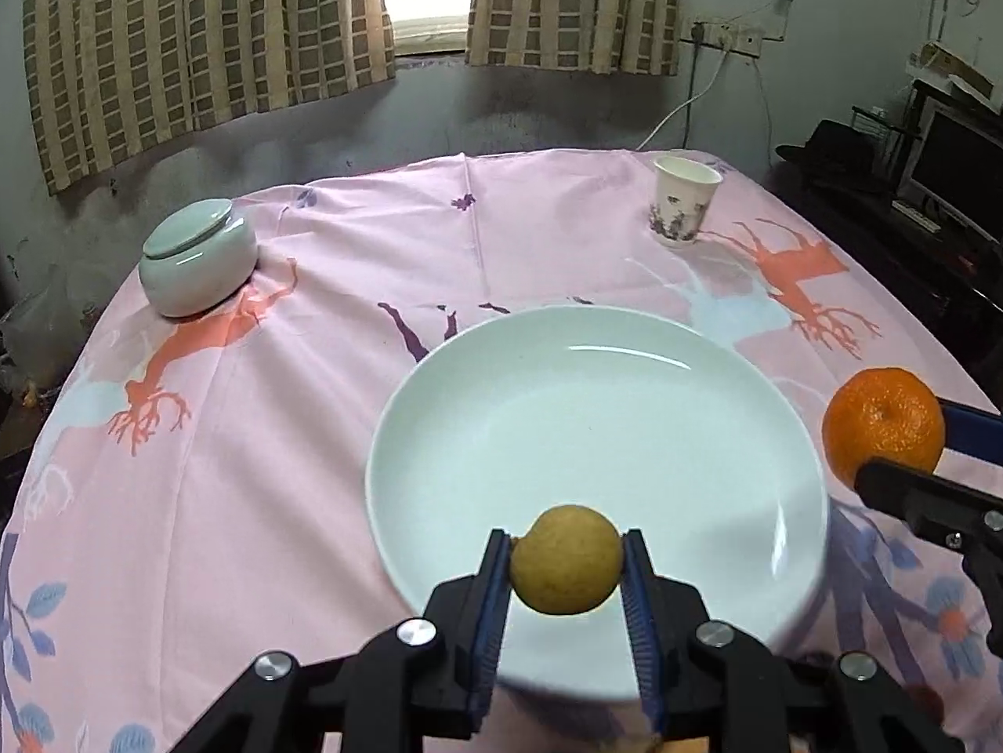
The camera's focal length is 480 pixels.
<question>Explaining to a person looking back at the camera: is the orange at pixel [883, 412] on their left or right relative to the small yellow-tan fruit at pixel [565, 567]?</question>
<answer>left</answer>
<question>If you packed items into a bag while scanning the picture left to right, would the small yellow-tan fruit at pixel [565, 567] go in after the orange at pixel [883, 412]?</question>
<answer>no</answer>
